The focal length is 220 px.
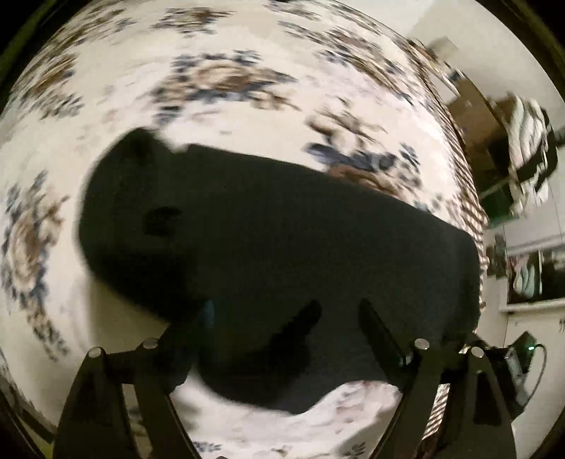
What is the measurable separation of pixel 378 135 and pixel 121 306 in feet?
1.367

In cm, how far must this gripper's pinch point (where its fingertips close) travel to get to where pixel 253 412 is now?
16.0

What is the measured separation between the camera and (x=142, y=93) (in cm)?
20.7

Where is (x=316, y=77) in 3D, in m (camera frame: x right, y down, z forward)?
(0.060, -0.284, 0.302)

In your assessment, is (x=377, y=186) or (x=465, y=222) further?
(x=465, y=222)

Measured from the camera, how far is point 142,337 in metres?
0.160

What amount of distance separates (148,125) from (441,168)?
0.517m

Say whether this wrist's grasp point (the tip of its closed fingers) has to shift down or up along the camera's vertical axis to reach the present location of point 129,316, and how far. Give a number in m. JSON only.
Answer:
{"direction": "down", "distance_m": 0.041}

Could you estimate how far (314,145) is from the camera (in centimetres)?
25.9

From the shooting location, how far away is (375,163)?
28.3 centimetres

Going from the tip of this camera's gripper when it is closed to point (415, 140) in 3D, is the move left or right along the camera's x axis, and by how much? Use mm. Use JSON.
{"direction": "right", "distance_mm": 263}

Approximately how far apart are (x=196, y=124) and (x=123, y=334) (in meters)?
0.251

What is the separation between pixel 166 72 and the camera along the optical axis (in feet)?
0.730

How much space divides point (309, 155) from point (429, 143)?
1.048 ft

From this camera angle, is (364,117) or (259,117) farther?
(364,117)

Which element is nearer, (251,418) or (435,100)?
(251,418)

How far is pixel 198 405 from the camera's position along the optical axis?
159 millimetres

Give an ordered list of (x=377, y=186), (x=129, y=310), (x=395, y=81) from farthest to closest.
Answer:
(x=395, y=81), (x=377, y=186), (x=129, y=310)

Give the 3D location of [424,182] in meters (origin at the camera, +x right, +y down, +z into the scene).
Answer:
(0.247, -0.098, 0.310)

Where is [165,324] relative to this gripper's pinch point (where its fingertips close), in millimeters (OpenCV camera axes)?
(-111, 47, 39)

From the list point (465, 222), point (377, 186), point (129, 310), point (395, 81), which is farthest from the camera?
point (395, 81)

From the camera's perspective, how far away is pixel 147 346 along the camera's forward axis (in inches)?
2.53

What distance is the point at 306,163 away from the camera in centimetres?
25.0

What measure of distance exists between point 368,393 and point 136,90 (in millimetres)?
529

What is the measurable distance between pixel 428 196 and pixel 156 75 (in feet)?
1.596

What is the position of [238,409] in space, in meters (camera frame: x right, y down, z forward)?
(-0.047, 0.180, 0.170)

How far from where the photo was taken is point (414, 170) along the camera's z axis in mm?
309
